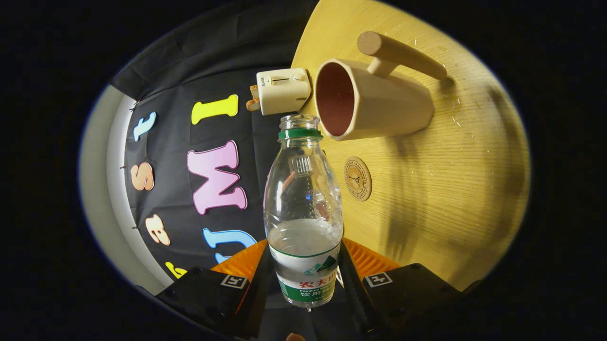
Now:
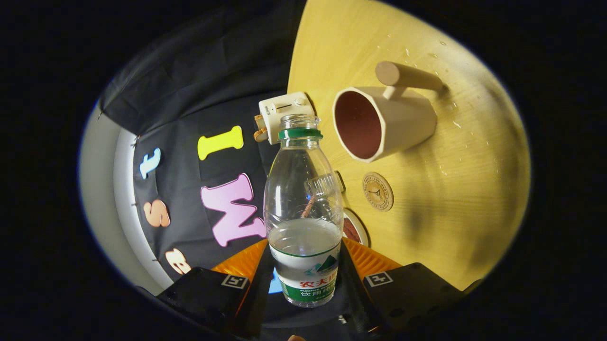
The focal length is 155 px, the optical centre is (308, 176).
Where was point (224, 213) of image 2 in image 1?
[206, 179]
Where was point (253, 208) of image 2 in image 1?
[235, 177]
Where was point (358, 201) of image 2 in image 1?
hidden
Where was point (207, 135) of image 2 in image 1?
[204, 101]
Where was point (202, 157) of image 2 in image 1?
[194, 121]
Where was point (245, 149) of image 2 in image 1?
[238, 117]
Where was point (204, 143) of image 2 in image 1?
[199, 109]
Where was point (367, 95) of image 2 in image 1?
[346, 66]
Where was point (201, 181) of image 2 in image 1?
[190, 144]
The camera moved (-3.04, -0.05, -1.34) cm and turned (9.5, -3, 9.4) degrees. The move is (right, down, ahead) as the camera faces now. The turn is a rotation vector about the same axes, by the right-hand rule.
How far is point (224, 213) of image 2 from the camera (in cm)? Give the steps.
In image 1: (206, 179)
Lens distortion: too large to triangulate
Depth by eye ≈ 62.3 cm
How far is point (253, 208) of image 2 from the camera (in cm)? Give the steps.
In image 1: (235, 177)
Lens distortion: too large to triangulate
Depth by eye ≈ 64.8 cm
